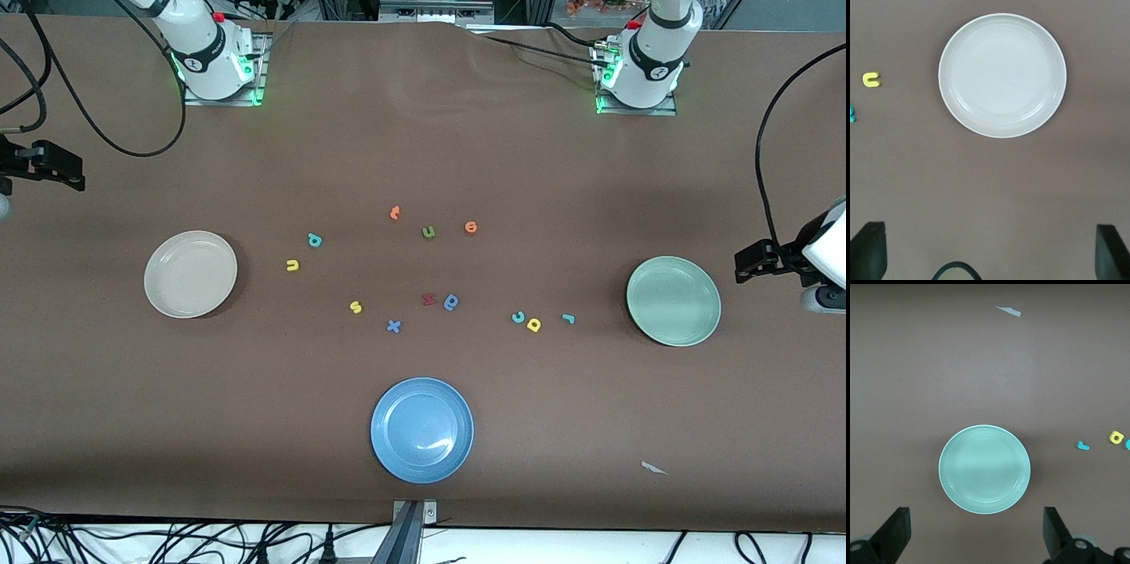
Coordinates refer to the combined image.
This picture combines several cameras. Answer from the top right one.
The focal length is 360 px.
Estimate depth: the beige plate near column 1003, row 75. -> ~0.575 m
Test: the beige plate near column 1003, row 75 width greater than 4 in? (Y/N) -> Y
